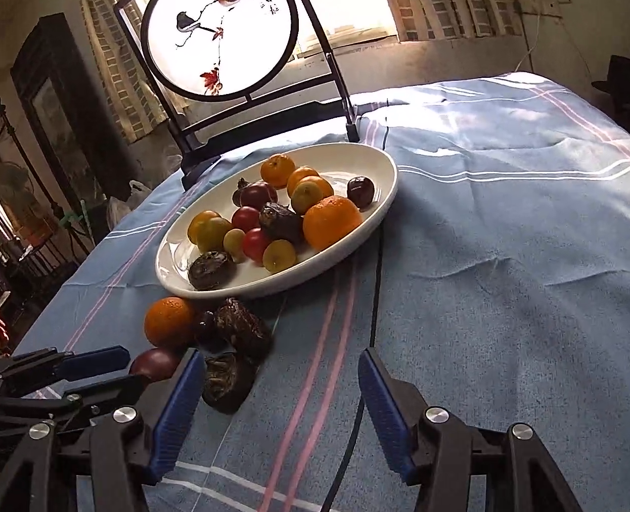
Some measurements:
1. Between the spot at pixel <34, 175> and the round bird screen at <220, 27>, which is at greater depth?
It's the spot at pixel <34, 175>.
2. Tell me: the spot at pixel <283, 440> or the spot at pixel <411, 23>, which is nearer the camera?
It looks like the spot at pixel <283, 440> is nearer.
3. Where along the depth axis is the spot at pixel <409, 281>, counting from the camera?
8.0 inches, roughly.
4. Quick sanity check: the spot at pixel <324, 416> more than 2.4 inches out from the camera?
Yes.
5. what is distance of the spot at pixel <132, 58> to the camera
The depth is 39.1 inches.
